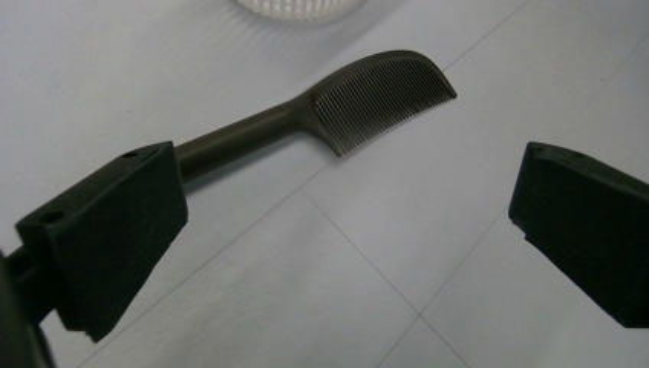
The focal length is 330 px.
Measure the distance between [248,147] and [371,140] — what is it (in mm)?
75

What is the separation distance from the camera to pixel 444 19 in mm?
257

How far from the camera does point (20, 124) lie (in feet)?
0.580

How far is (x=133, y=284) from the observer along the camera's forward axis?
0.235 ft

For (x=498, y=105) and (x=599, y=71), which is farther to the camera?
(x=599, y=71)

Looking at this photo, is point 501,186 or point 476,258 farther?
point 501,186

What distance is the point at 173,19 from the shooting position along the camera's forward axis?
0.218 meters

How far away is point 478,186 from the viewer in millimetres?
204

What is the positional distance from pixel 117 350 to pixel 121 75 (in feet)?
0.492

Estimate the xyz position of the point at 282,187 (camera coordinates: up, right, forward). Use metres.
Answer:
(-0.002, -0.023, 0.186)

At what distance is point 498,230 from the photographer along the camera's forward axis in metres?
0.195

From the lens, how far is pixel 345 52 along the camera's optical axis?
0.752ft

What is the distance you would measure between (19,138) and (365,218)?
0.190 m

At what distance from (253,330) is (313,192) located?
77 millimetres

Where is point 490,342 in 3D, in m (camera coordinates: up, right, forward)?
(-0.083, 0.087, 0.171)

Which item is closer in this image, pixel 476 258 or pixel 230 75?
pixel 476 258

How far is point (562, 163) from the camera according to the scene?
7.5 cm

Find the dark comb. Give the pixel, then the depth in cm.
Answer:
(337,108), 20.2 cm
